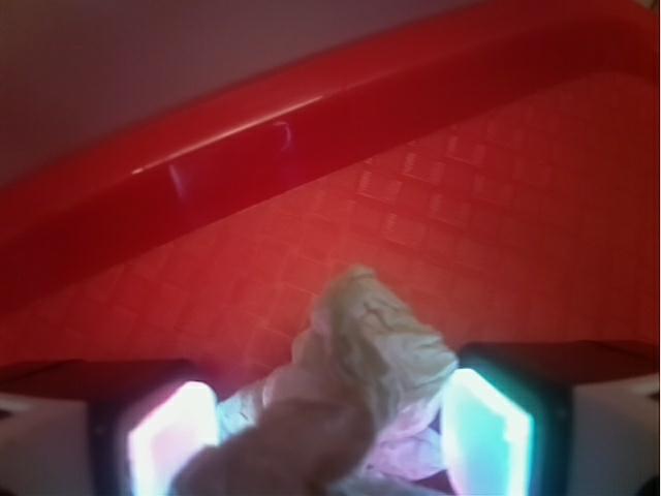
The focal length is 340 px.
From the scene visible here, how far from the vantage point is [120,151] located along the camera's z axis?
0.219ft

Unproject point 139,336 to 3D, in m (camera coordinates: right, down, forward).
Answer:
(-0.040, 0.019, 0.077)

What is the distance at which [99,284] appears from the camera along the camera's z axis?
8.0 cm

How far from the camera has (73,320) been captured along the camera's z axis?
0.078 m

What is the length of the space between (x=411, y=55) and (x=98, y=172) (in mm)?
70

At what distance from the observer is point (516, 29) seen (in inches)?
2.92

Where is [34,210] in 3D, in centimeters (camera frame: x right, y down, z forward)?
(-5.6, -0.9, 6.4)

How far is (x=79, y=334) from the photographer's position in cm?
7.7

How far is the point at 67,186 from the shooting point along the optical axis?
6.5 centimetres

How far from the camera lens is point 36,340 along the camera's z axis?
0.077m

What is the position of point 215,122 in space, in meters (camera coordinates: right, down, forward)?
(-0.020, -0.026, 0.068)

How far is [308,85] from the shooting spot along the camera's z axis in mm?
70

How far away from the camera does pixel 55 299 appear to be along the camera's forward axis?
0.260 feet
